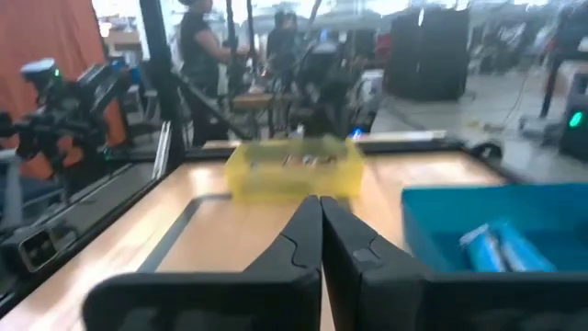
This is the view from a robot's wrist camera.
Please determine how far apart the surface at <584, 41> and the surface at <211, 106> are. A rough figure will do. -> 433 cm
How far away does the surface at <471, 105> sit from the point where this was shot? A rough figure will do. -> 466 cm
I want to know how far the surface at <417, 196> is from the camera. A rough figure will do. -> 41 cm
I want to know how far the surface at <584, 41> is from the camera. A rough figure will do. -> 320 cm
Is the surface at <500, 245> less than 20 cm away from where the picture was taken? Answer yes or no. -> No
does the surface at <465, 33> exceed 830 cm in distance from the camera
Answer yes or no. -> No
